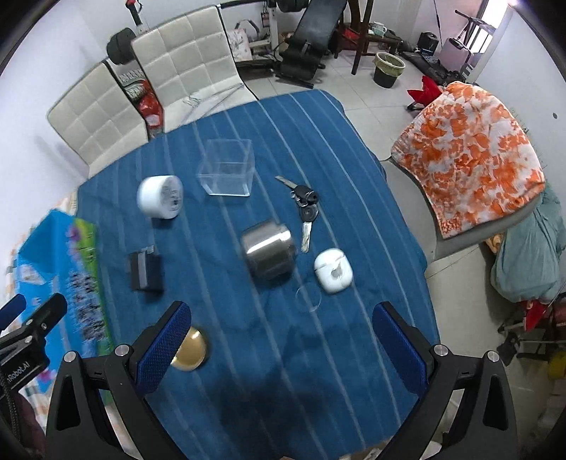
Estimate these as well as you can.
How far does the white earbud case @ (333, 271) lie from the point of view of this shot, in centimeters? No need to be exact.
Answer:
28 centimeters
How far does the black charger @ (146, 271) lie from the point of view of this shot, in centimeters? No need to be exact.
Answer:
25 centimeters
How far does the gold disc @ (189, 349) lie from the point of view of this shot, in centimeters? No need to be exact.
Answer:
26 centimeters
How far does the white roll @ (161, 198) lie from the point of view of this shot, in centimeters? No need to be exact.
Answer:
27 centimeters
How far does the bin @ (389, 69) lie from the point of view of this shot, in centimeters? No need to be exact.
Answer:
111 centimeters
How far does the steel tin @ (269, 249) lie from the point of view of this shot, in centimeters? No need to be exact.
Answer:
25 centimeters
